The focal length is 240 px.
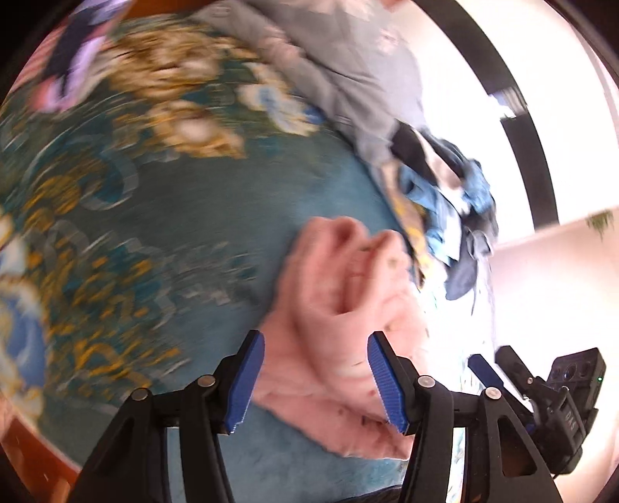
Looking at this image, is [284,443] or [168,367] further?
[284,443]

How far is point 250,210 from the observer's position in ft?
0.828

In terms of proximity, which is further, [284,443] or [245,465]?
[284,443]

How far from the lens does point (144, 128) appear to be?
172 mm

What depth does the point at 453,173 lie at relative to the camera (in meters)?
0.430

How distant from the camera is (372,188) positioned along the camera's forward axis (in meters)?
0.461

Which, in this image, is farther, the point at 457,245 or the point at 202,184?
the point at 457,245

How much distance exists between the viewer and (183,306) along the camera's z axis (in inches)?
7.05

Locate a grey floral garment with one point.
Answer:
(348,62)

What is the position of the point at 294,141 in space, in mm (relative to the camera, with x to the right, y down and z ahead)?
(-30, -206, 335)

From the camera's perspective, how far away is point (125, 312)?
0.465 feet

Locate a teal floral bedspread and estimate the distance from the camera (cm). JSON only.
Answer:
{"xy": [174, 217], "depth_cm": 18.9}

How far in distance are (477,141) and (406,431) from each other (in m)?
1.907

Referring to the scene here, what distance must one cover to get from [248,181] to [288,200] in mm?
58

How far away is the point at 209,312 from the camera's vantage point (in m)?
0.195

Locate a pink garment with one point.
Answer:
(341, 310)

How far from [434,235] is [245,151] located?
419 millimetres

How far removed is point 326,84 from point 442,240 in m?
0.420

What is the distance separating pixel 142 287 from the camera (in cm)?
15.7

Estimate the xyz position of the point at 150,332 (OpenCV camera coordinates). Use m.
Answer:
(-0.132, 0.049, 0.153)
